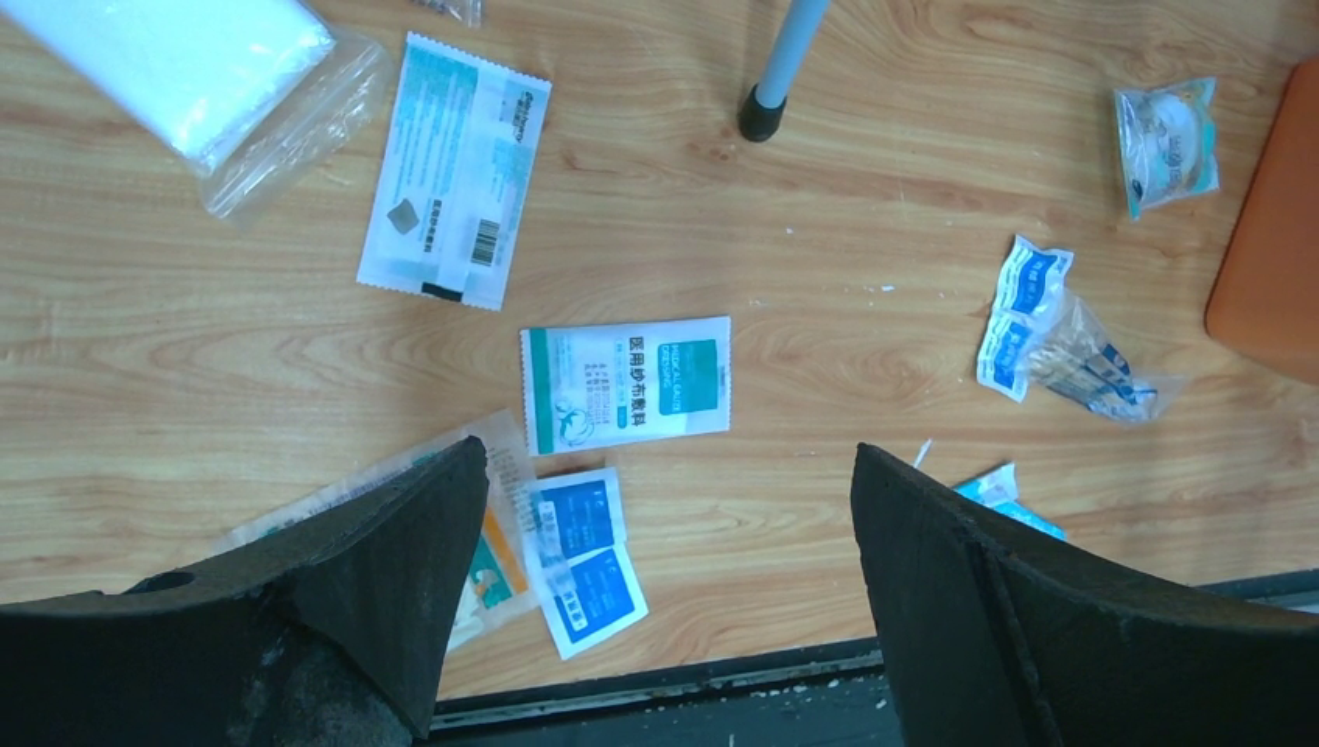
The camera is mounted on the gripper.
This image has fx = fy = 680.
**Which object has less sideways clearance from the picture's right border, the white packet @ x=624, y=382 or the bagged pack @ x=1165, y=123?**
the bagged pack

**Does moving the white packet @ x=624, y=382 leftward, as the camera sees it, eat into the gap between it and the bagged pack?**
no

